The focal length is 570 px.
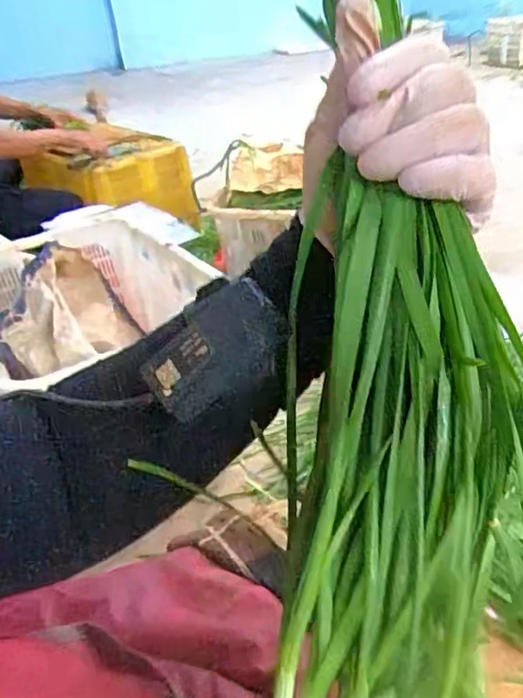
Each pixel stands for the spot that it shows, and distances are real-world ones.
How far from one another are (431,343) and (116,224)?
1.318 meters

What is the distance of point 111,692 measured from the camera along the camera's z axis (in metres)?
0.280

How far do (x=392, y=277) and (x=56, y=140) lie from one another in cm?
179.5

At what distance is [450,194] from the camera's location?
0.801ft

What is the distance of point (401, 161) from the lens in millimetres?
248

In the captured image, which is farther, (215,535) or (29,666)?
(215,535)

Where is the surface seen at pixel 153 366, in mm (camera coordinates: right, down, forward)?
(-48, 9, 271)

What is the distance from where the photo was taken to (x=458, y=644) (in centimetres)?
21.8

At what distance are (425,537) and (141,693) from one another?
0.183m

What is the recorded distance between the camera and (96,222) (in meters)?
1.474

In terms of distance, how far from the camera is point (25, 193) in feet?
6.624

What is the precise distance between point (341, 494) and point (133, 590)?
0.270 metres

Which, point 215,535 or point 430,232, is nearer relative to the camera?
point 430,232

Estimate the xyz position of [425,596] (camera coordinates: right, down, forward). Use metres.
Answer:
(0.070, 0.104, 0.227)

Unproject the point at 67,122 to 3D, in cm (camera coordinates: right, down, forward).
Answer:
(-62.6, -74.5, 200.5)

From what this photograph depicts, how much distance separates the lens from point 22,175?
1956 millimetres

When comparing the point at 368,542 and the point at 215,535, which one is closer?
the point at 368,542

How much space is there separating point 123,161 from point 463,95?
1.750 meters

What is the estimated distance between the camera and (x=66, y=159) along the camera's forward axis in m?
1.856

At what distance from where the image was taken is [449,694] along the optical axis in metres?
0.213

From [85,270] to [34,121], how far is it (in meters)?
0.999
